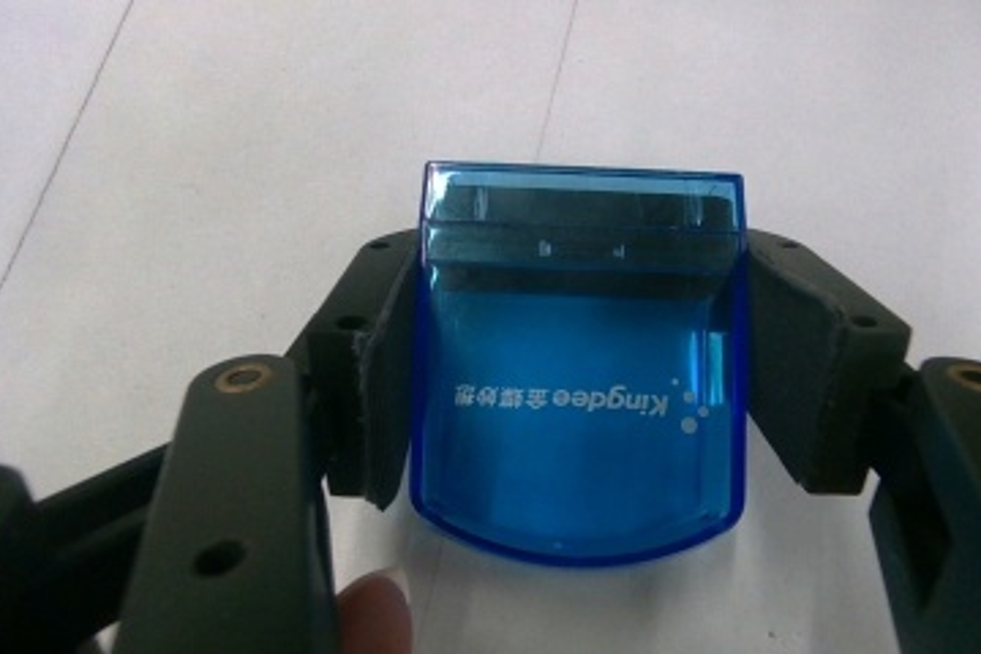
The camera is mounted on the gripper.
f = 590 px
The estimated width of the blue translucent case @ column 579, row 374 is 1.8 in.
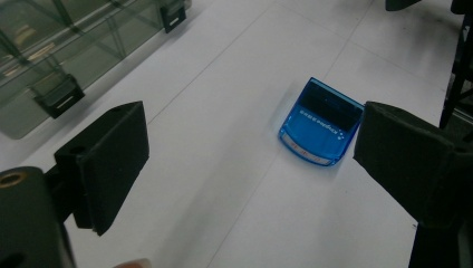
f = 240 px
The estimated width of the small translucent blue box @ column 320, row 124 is 1.8 in.
